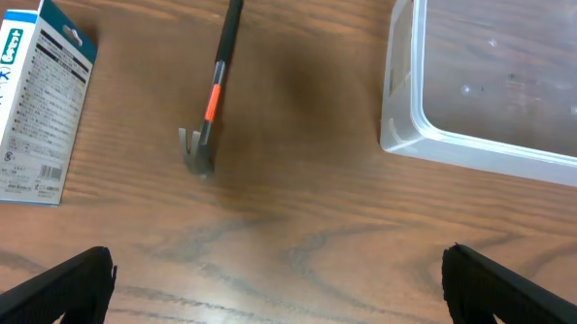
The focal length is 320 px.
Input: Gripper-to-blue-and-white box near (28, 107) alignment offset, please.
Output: Shift it 18.3 centimeters to the left and 0.2 centimeters up.
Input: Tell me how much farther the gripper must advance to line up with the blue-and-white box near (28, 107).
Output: The blue-and-white box near (28, 107) is 14.1 centimeters ahead.
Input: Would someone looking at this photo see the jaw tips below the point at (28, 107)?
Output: Yes.
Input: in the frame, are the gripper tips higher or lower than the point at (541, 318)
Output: The gripper tips are higher in the frame.
